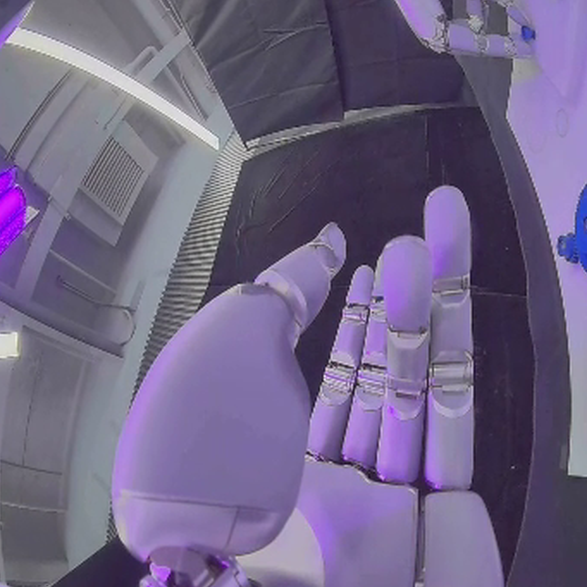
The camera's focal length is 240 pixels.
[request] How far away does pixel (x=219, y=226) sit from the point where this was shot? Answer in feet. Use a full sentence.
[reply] The camera is separated from pixel (x=219, y=226) by 4.3 feet.
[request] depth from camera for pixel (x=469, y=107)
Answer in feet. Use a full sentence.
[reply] The range from the camera to pixel (x=469, y=107) is 2.8 feet.
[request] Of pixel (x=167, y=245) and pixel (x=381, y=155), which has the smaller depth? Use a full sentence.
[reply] In this photo, of pixel (x=167, y=245) and pixel (x=381, y=155), the one closer to the camera is pixel (x=381, y=155).
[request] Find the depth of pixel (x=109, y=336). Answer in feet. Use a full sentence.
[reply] The camera is separated from pixel (x=109, y=336) by 4.8 feet.
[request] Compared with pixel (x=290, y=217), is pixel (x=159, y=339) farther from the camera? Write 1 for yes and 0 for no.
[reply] 1
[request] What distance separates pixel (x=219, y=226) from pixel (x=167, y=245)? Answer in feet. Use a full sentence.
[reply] The actual distance between pixel (x=219, y=226) and pixel (x=167, y=245) is close to 1.7 feet.
